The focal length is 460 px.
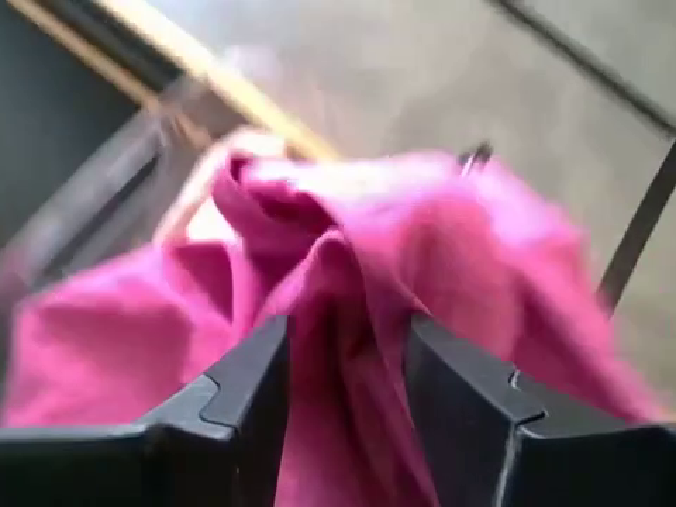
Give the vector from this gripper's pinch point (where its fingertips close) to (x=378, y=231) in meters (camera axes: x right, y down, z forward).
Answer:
(0.006, -0.024, -0.008)

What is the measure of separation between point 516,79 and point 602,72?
0.341 metres

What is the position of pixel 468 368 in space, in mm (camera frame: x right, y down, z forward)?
(21, 19, 77)

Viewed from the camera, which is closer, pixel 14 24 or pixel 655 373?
pixel 14 24

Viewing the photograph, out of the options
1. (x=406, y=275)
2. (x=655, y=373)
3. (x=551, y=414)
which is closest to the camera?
(x=551, y=414)

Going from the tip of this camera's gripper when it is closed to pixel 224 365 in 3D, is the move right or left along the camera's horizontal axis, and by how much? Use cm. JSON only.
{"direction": "left", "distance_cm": 2.1}

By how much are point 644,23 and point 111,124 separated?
1.990 metres

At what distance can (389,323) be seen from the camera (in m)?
0.104

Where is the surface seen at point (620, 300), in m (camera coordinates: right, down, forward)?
(0.836, 0.141, 1.417)

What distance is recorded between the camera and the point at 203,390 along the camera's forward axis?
0.066 m

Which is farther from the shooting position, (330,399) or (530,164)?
(530,164)

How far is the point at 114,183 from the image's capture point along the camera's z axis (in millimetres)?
255

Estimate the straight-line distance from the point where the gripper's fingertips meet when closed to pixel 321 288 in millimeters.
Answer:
13

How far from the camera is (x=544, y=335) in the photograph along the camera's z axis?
120mm

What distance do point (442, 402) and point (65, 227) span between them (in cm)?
23.8

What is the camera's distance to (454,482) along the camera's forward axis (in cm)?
7.8

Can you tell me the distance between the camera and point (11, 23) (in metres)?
0.258

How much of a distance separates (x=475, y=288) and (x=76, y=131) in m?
0.246

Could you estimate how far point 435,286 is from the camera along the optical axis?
11.2cm

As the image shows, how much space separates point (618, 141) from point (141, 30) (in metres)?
1.641

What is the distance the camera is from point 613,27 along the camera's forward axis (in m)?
1.630

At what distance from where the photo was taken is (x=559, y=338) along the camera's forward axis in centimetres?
11.8

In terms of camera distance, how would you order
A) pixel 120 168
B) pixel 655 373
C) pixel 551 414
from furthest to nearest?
pixel 655 373 → pixel 120 168 → pixel 551 414

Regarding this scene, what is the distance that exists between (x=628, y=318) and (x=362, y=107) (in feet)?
3.287

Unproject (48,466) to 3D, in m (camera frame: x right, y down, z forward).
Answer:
(-0.023, 0.017, 0.034)

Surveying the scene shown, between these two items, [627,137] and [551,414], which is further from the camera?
[627,137]

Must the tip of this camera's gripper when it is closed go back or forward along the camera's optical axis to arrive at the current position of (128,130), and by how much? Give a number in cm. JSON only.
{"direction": "forward", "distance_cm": 15.4}
